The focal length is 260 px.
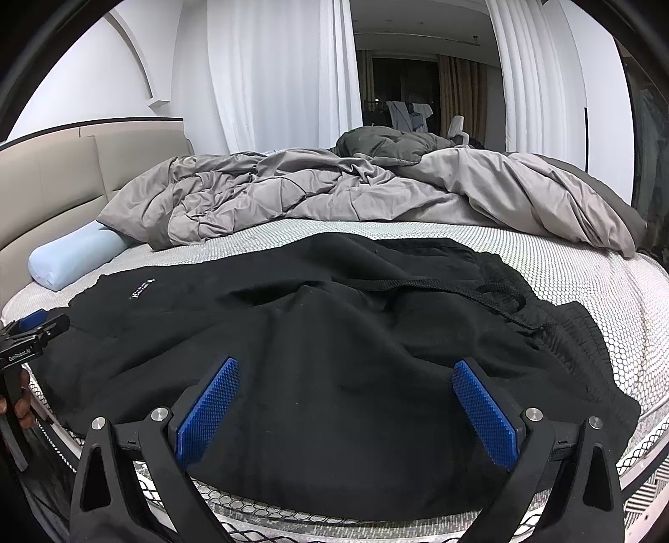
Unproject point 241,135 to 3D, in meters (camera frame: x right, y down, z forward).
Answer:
(-0.905, -1.311, 1.837)

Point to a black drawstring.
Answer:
(466, 293)

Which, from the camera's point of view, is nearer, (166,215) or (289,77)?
(166,215)

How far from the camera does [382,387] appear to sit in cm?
15.8

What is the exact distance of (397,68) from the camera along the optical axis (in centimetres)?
313.1

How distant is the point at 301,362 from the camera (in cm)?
18.3

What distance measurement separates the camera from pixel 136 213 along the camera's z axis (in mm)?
753

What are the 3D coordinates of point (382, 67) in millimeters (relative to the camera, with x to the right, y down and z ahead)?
(614, -3596, 3072)

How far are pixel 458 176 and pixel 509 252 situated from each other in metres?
0.299

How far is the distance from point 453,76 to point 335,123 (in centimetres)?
329.3

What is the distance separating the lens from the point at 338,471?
11.9 cm

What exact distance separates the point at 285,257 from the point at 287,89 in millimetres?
2133

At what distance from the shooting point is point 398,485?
10.9cm

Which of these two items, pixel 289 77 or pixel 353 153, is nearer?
pixel 353 153

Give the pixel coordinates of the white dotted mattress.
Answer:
(586, 276)

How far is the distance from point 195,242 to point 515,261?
34.14 inches

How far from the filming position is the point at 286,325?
213 millimetres

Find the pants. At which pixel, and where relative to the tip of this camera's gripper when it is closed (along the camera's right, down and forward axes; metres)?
[335, 334], offset (-0.009, 0.000, 0.065)

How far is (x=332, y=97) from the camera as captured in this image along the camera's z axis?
1682 mm

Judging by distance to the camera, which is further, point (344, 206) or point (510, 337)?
point (344, 206)
